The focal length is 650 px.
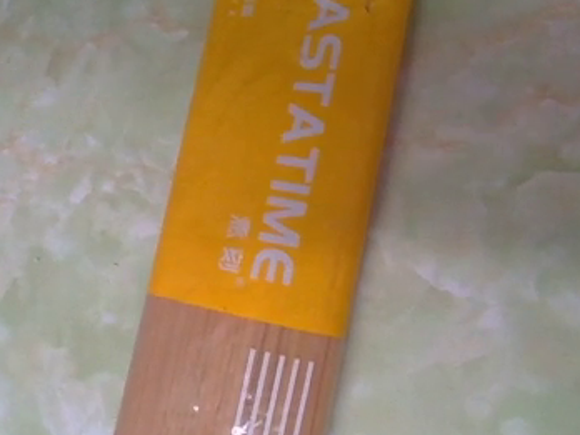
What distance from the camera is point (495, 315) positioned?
0.248 meters

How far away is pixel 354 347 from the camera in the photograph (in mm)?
260

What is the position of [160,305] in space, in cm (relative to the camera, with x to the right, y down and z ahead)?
(-5.3, 3.6, 26.2)

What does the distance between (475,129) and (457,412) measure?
0.362 feet

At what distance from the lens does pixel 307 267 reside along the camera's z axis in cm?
24.4

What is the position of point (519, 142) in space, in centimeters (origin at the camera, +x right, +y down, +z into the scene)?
(8.9, -2.9, 25.6)

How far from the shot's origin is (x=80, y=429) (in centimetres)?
28.4

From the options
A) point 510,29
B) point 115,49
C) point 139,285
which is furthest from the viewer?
point 115,49

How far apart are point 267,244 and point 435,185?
72 millimetres

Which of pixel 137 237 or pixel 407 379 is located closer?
pixel 407 379

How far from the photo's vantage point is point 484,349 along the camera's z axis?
24.7 cm

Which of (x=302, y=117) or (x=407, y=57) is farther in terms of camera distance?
(x=407, y=57)

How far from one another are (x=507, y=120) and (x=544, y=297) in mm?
70

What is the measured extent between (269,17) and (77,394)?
18.5 centimetres

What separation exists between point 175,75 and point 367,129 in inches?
3.95

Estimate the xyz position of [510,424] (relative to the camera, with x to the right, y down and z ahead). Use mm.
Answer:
(82, 77, 241)

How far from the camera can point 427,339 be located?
0.831ft

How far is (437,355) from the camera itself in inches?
9.89

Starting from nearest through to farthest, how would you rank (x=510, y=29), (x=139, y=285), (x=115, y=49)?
(x=510, y=29), (x=139, y=285), (x=115, y=49)

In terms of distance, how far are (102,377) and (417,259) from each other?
14.8 cm

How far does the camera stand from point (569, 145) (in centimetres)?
25.1

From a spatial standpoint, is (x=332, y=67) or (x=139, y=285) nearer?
(x=332, y=67)

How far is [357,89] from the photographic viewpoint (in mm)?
251
